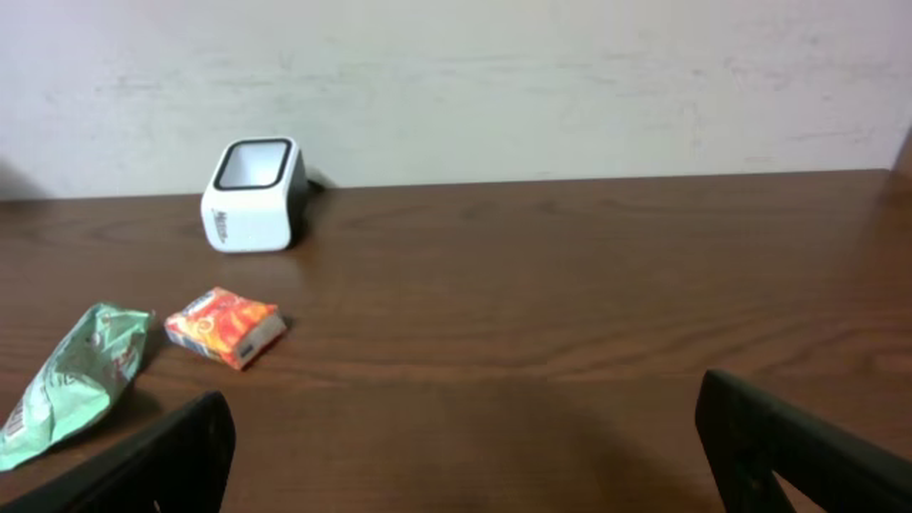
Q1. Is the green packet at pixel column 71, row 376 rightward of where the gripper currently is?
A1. No

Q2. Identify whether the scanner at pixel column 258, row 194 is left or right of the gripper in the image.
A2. left

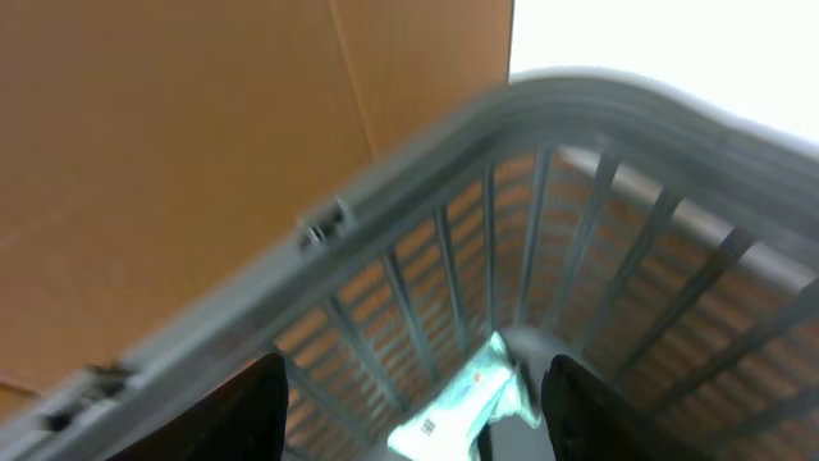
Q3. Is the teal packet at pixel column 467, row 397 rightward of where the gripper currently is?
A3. Yes

